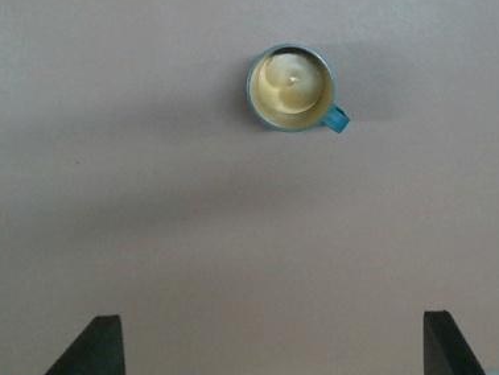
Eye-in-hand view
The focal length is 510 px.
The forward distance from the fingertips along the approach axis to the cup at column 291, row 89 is 413mm.
